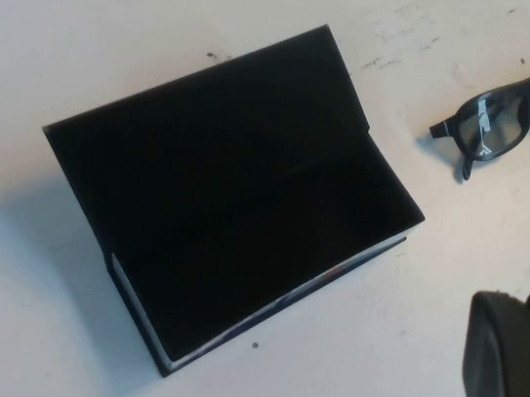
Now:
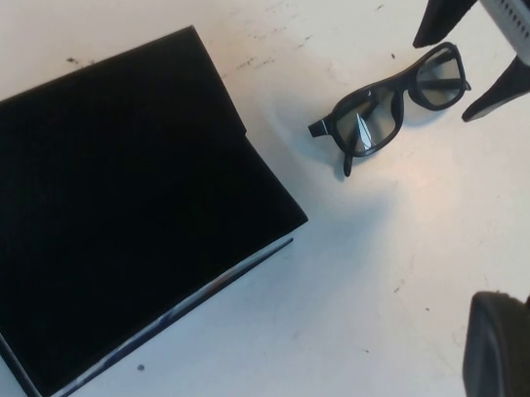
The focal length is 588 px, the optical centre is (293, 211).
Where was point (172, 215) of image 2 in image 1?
[294, 204]
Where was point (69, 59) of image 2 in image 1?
[209, 54]
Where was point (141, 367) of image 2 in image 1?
[255, 345]
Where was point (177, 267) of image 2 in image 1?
[296, 254]
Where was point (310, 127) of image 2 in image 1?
[432, 128]
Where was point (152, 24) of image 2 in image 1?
[285, 23]
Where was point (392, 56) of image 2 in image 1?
[522, 60]
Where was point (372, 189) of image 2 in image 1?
[491, 195]
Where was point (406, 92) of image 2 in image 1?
out of view
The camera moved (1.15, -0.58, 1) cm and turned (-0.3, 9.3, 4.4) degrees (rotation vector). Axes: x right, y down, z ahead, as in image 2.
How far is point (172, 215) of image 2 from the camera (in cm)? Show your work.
Same point in image 1: (294, 204)
Lens distortion: small
Corrected for the turn = (294, 204) rotated by (0.3, -9.3, -4.4) degrees = (197, 204)
Shift in x = 197 - 172 = 25 px
Pixels from centre = 197 - 293 = -96 px
Depth = (focal length * move right - pixels from centre * move ahead) / shift = (588 * 1.15 - (-96) * 1) / 25 = (676.2 - (-96)) / 25 = 772.2 / 25 = 30.9 cm
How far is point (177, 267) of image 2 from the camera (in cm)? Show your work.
Same point in image 1: (296, 254)
Lens distortion: small
Corrected for the turn = (296, 254) rotated by (0.3, -9.3, -4.4) degrees = (203, 255)
Shift in x = 203 - 177 = 26 px
Pixels from centre = 203 - 293 = -90 px
Depth = (focal length * move right - pixels from centre * move ahead) / shift = (588 * 1.15 - (-90) * 1) / 26 = (676.2 - (-90)) / 26 = 766.2 / 26 = 29.5 cm
